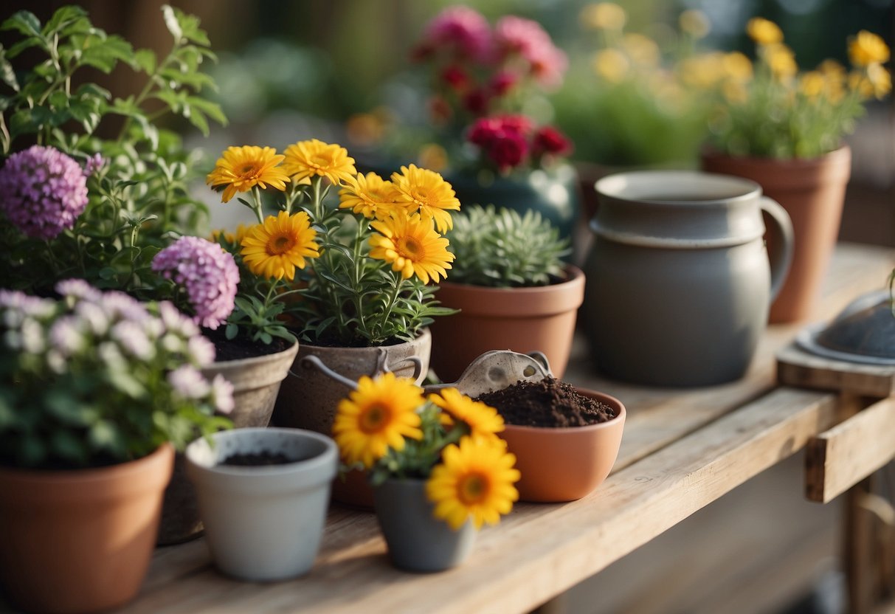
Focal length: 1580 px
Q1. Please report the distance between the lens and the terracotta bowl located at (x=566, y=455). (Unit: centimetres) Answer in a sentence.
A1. Looking through the camera, the terracotta bowl located at (x=566, y=455) is about 114.5 cm away.

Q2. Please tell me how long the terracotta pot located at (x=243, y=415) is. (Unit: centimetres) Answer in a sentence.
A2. The longest measurement of the terracotta pot located at (x=243, y=415) is around 17.3 cm.

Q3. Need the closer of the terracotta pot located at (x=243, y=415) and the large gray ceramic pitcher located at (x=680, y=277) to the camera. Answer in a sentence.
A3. In this photo, of the terracotta pot located at (x=243, y=415) and the large gray ceramic pitcher located at (x=680, y=277), the one closer to the camera is the terracotta pot.

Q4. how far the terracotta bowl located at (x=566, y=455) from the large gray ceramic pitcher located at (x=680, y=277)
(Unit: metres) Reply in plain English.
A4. Straight-line distance, the terracotta bowl located at (x=566, y=455) to the large gray ceramic pitcher located at (x=680, y=277): 0.341 m.

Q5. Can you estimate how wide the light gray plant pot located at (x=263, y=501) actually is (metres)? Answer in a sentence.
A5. The estimated width of the light gray plant pot located at (x=263, y=501) is 0.101 m.

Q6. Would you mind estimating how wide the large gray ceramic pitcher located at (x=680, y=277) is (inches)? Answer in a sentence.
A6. The large gray ceramic pitcher located at (x=680, y=277) is roughly 8.0 in across.

